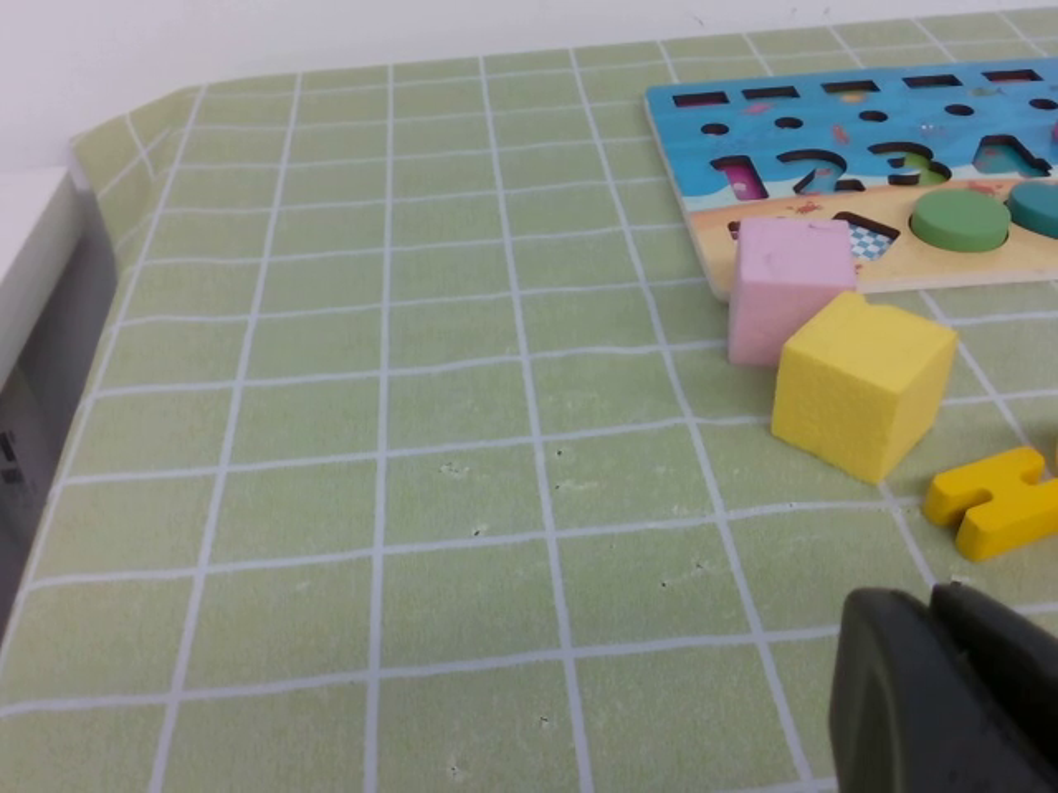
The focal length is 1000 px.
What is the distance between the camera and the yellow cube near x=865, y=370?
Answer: 11.3 in
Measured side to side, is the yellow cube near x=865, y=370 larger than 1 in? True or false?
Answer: True
